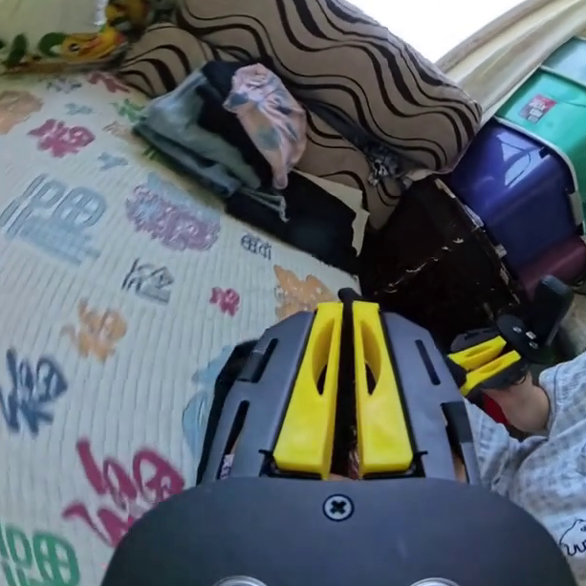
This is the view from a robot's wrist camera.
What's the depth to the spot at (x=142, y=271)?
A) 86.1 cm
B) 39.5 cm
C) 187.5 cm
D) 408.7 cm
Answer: B
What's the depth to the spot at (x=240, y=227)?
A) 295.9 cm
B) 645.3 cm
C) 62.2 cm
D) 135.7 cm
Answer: C
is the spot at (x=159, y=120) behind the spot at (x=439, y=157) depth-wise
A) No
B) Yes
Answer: A
